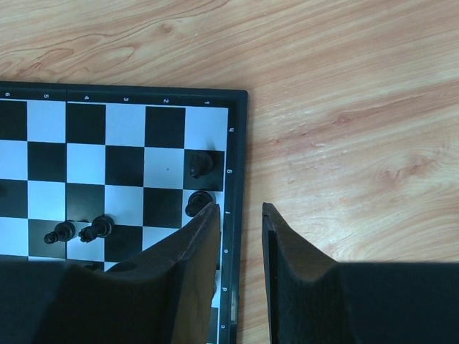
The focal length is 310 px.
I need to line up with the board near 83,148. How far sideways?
Left 13 cm
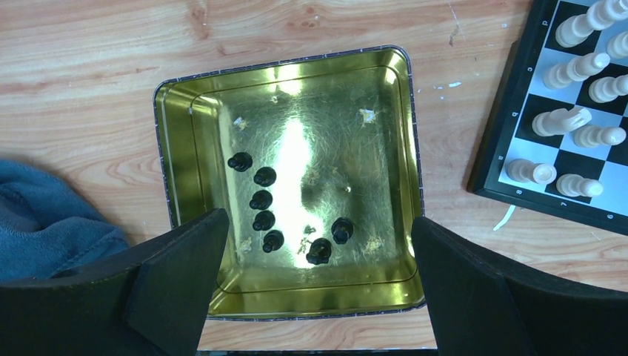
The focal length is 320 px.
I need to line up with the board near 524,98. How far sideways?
Right 14 cm
